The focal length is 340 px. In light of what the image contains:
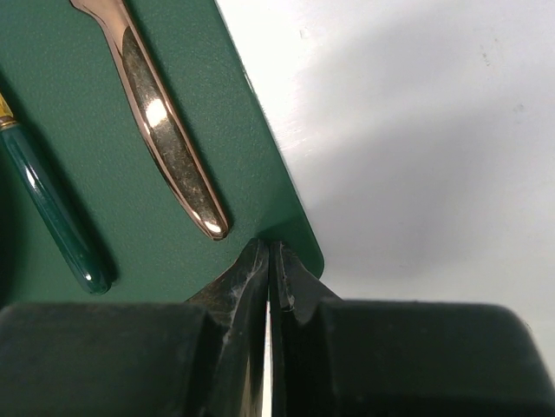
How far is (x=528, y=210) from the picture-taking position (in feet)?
0.45

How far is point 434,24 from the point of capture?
11.9cm

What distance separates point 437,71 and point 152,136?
111mm

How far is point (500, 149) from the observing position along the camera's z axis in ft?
0.42

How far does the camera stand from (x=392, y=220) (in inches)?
5.63

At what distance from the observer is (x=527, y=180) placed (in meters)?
0.13

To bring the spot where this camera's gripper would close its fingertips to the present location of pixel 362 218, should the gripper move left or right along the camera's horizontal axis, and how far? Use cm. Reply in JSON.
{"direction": "right", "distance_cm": 3.9}

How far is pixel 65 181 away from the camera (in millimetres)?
152

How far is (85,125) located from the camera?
143mm

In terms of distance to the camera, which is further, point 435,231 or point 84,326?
point 435,231

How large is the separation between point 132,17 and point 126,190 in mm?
69

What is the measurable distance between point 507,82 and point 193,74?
0.12m

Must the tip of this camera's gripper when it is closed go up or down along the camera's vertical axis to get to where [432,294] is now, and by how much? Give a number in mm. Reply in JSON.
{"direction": "down", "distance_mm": 21}

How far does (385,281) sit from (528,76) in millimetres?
96

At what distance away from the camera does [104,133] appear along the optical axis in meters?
0.14

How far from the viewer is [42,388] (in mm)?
28

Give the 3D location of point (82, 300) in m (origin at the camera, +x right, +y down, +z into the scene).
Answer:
(-0.097, 0.047, 0.170)

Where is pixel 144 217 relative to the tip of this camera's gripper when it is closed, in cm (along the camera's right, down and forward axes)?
(-5.7, -1.3, 0.5)

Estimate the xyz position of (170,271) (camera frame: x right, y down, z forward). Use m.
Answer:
(-0.050, 0.031, 0.162)

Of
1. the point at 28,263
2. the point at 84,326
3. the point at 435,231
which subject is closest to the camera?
the point at 84,326

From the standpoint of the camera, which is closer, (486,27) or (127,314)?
(127,314)

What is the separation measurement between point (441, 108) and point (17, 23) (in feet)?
0.55

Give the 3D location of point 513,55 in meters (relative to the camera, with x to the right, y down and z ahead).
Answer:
(0.084, -0.053, 0.119)

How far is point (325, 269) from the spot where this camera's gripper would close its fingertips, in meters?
0.03

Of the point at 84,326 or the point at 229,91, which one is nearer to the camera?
the point at 84,326

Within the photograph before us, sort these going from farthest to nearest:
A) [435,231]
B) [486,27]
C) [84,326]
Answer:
[435,231] > [486,27] > [84,326]

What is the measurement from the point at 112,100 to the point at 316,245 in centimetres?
10.4
